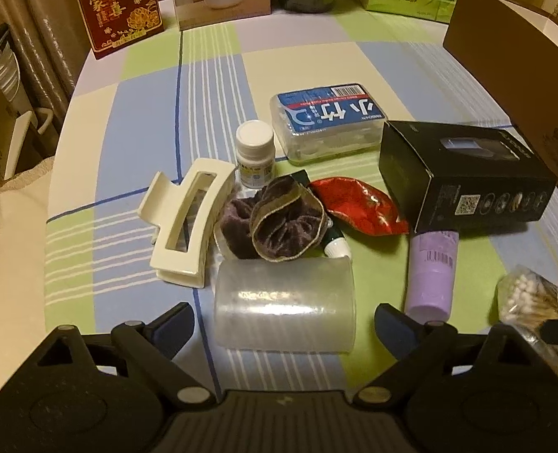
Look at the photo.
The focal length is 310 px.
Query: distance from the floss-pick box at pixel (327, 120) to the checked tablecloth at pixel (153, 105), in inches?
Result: 6.9
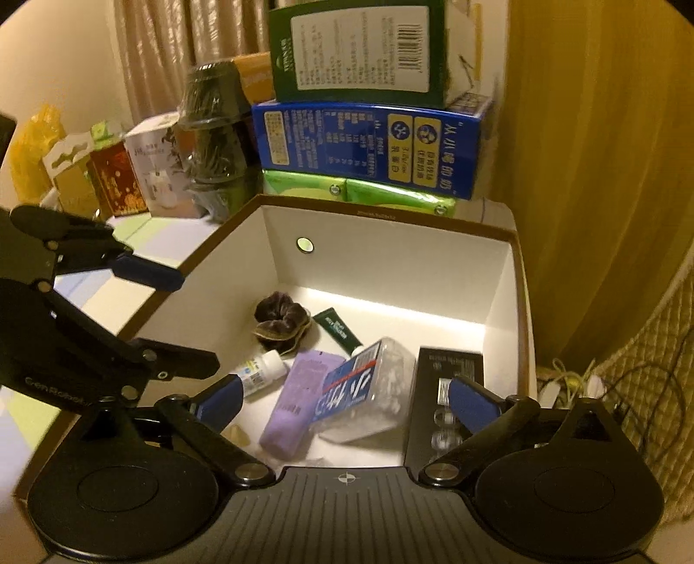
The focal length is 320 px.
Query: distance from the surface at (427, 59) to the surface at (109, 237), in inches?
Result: 12.0
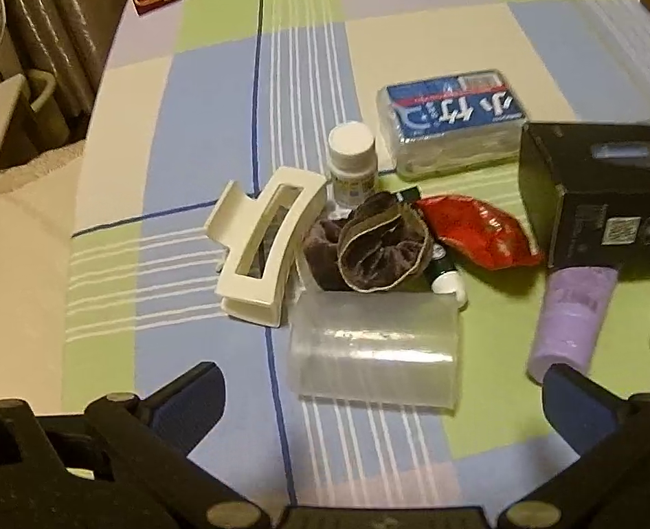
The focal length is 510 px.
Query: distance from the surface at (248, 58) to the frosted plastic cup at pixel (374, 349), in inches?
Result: 10.6
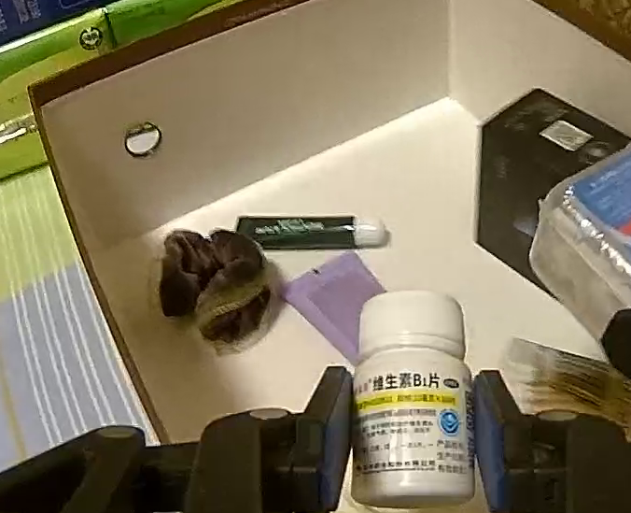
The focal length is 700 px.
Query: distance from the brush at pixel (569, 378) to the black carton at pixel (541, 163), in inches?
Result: 3.7
